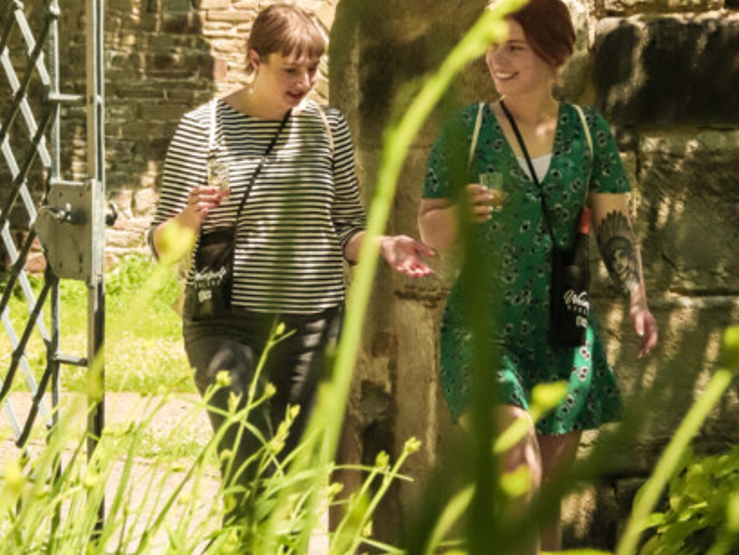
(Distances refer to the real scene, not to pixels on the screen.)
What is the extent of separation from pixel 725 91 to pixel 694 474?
110 cm

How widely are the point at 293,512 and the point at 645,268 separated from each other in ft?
10.7

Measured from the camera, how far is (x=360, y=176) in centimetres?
947

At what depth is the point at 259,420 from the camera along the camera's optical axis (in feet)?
29.9

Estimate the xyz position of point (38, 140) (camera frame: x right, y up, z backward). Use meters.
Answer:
(-0.90, 0.37, -9.54)

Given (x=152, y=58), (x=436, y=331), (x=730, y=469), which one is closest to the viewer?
(x=730, y=469)

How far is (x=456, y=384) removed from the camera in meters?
6.87

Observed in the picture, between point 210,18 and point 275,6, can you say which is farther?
point 210,18

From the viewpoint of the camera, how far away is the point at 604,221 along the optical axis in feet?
25.1

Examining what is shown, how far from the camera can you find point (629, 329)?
8.09 metres

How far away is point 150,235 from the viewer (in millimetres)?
8229

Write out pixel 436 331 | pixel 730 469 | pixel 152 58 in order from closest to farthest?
1. pixel 730 469
2. pixel 436 331
3. pixel 152 58

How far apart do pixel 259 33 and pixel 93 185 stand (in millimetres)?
548

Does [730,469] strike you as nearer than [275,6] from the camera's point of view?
Yes

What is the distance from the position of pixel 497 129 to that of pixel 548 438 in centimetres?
72

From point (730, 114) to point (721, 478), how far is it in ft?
3.74

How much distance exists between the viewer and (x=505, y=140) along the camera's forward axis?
751cm

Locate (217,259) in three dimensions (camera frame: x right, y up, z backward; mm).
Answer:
(-359, 43, -8322)

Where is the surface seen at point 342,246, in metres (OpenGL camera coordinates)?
(-0.07, 0.08, -8.75)

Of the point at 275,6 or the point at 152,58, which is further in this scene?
the point at 152,58

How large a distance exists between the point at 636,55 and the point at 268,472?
183 cm

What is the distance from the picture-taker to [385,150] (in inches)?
44.1

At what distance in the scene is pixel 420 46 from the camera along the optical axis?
3.66 ft
